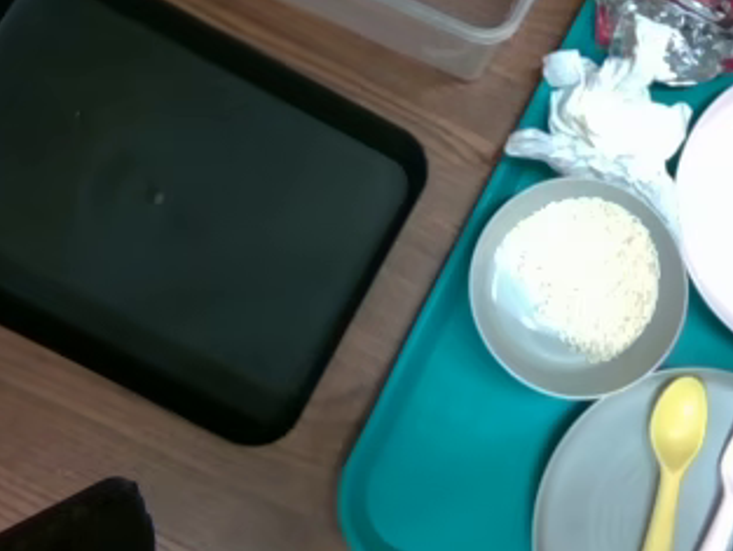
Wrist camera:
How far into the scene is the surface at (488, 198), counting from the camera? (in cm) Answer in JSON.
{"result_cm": 43.9}
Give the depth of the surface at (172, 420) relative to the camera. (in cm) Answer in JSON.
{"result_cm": 45.1}
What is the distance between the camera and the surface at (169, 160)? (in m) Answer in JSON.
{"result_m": 0.461}
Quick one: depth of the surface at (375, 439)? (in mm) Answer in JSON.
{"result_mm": 438}
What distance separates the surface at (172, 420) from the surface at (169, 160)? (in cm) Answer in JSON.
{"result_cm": 14.6}
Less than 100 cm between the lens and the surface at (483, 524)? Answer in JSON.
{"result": true}
